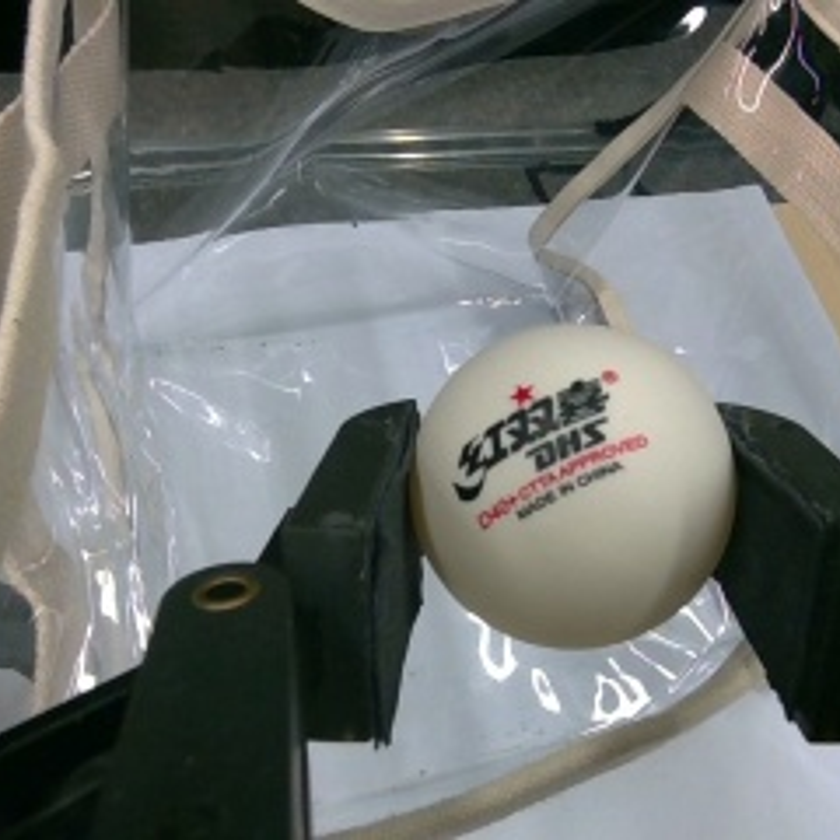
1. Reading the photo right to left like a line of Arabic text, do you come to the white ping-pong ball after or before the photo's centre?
before
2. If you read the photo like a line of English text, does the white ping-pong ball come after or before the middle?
after
